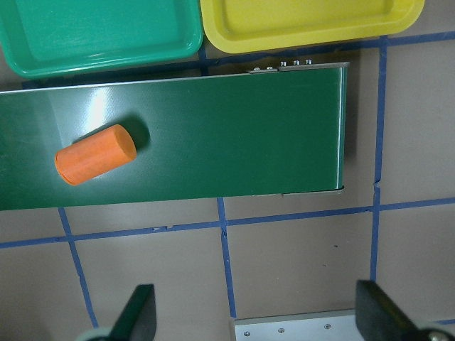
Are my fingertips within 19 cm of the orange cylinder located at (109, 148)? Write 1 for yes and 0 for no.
0
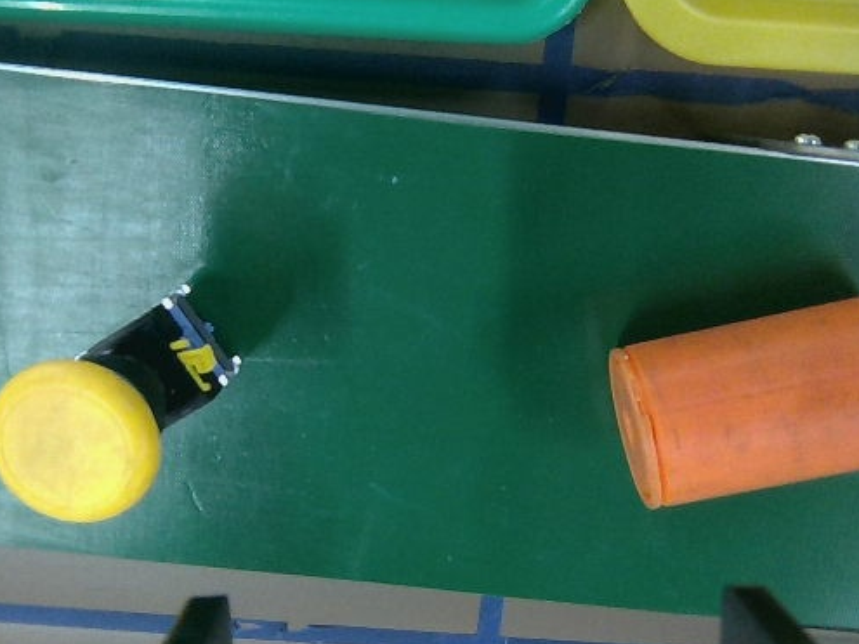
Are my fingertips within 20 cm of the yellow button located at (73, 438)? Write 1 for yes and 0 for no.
1
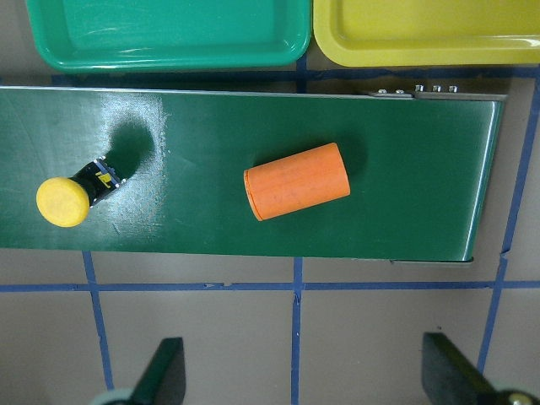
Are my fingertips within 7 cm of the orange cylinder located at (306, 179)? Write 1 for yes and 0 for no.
0
